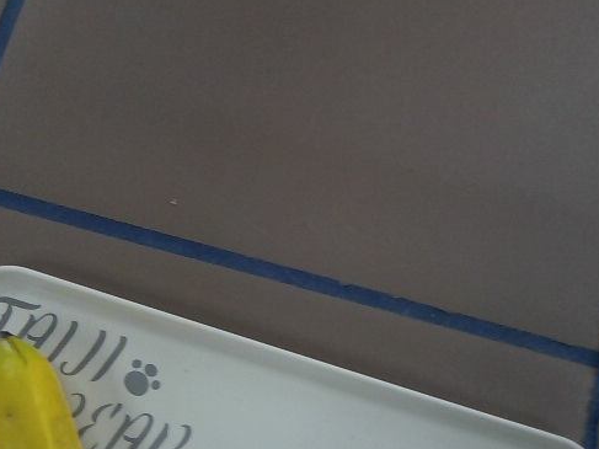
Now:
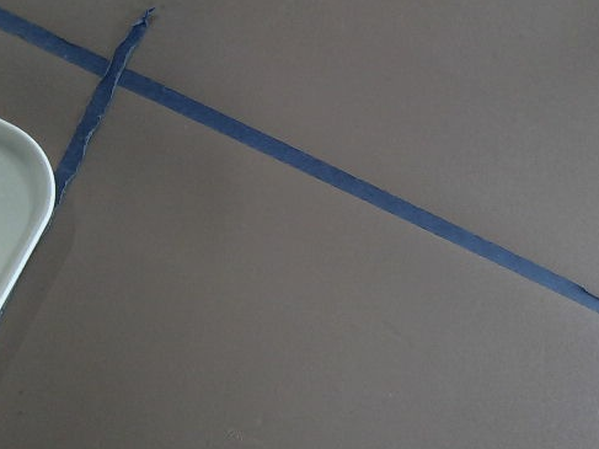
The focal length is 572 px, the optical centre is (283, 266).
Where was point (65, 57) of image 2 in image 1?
[567, 357]
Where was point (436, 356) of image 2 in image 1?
out of view
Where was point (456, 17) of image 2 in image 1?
out of view
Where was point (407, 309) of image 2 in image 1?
out of view
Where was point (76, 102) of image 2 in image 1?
[584, 396]
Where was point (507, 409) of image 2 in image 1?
out of view
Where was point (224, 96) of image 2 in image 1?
out of view
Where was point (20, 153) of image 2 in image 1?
out of view
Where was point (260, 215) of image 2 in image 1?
out of view
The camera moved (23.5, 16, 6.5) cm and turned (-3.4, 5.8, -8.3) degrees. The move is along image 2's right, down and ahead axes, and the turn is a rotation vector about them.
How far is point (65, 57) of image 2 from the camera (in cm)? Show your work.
Match in image 1: (567, 357)
Lens distortion: small
With the camera's turn undone = (567, 357) rotated by (3.4, -5.8, 8.3) degrees = (483, 353)
Shift in x = 483 - 65 = 418 px
Pixels from centre = 483 - 283 = 200 px
Depth = (focal length * move right - pixels from centre * move ahead) / shift = (572 * 23.5 - 200 * 6.5) / 418 = (13442 - 1300) / 418 = 12142 / 418 = 29.0 cm
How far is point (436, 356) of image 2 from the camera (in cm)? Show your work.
Match in image 1: out of view, so can't triangulate
Depth by eye ~ 31.8 cm
